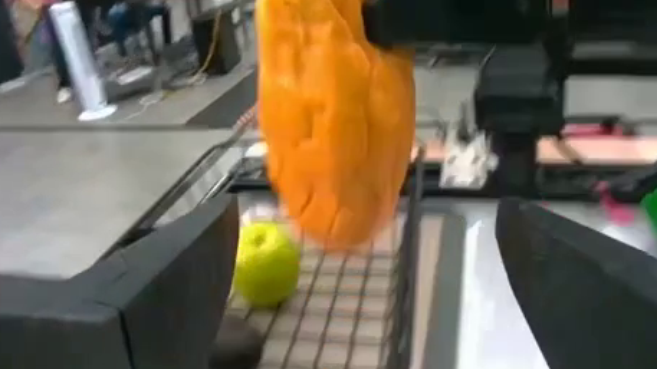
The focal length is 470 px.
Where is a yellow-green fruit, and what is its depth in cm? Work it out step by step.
Location: (268, 266)
Opposite edges: (262, 308), (273, 220)
Apparent size = sqrt((273 - 262)^2 + (308 - 220)^2) = 89 px
Actual size: about 8.0 cm
Depth = focal length * actual size / apparent size = 470 * 8.0 / 89 = 42.2 cm
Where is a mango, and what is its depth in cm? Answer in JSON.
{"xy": [331, 102], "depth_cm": 13.3}
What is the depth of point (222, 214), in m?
0.093
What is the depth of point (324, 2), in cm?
12.9
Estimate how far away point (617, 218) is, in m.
0.481
